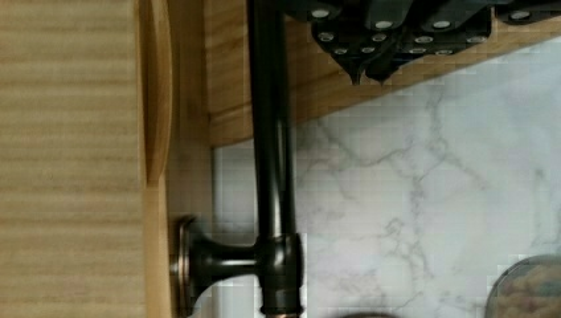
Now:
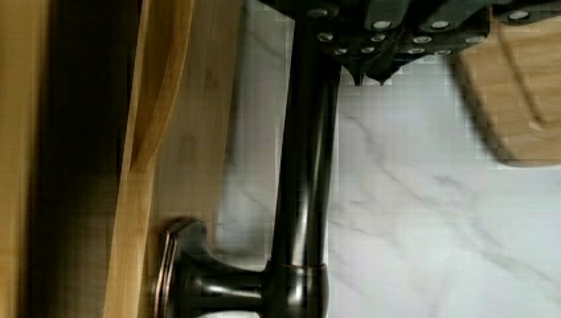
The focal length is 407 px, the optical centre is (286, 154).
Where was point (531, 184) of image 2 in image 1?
[223, 160]
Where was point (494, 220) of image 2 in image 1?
hidden
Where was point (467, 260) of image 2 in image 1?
hidden
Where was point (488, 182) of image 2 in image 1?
hidden
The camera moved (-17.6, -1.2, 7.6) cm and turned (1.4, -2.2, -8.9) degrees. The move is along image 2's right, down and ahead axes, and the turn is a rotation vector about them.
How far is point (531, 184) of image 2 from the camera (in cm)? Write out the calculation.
Match in image 1: (223, 160)
Lens distortion: small
Without the rotation = (223, 160) rotated by (-1.4, 2.2, 8.9) degrees = (238, 161)
Shift in x = 238 - 531 = -293 px
Pixels from centre = 238 - 286 = -48 px
Depth = (focal length · move right - pixels from centre · move ahead) / shift = (407 · (-17.6) - (-48) · 7.6) / (-293) = (-7163.2 - (-364.8)) / (-293) = -6798.4 / (-293) = 23.2 cm
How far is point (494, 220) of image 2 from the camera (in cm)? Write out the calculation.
Match in image 1: hidden, so can't triangulate
Estimated depth ≈ 23.4 cm
